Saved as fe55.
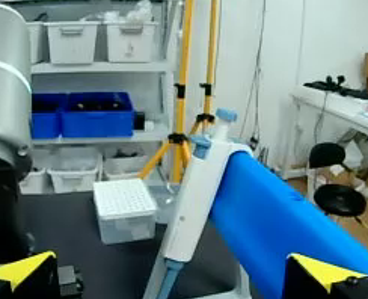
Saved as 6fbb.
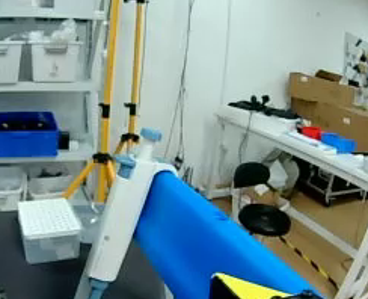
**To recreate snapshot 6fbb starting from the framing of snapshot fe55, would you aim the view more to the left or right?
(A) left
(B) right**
(B)

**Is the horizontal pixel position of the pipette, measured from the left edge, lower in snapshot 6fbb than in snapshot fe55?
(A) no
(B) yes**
(B)

